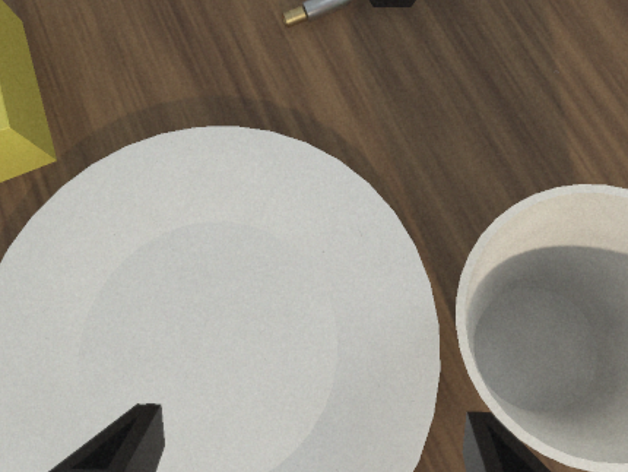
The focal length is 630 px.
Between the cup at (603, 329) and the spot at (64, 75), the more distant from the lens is the spot at (64, 75).
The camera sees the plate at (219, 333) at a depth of 31.9 centimetres.
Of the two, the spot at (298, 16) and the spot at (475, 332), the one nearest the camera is the spot at (475, 332).
